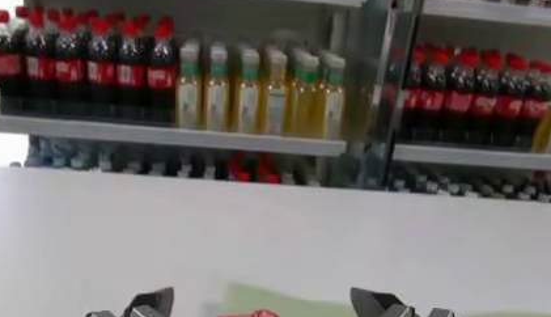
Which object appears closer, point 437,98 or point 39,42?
point 39,42

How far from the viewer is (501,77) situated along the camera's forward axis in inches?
46.52

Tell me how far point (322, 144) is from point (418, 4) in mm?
370

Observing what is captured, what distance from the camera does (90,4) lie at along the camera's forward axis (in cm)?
126.8

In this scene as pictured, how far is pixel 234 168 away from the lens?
118.2 centimetres

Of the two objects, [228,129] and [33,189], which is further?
[228,129]

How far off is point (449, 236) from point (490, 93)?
2.650 feet

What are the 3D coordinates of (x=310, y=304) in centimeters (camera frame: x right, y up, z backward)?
(2.7, -11.4, -33.3)

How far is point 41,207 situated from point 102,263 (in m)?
0.127

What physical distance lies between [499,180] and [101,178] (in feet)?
4.379

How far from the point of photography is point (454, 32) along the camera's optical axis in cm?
144.9

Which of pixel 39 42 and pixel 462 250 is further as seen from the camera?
pixel 39 42

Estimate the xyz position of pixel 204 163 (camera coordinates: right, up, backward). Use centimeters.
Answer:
(-21.4, -1.4, -129.0)

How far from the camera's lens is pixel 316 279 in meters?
0.366

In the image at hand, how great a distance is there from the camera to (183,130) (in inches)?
41.63

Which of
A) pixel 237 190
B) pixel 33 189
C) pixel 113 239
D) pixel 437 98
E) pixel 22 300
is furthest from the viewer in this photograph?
pixel 437 98

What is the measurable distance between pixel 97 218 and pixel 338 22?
1.192m

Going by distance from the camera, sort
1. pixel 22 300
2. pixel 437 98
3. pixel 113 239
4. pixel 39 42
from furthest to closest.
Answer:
pixel 437 98 → pixel 39 42 → pixel 113 239 → pixel 22 300

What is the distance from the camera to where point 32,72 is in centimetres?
98.4

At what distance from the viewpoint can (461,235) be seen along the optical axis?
0.495 meters

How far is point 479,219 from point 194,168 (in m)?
0.860

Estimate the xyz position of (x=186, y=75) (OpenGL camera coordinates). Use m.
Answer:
(-0.216, 0.199, -1.046)

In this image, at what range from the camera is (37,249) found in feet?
1.142
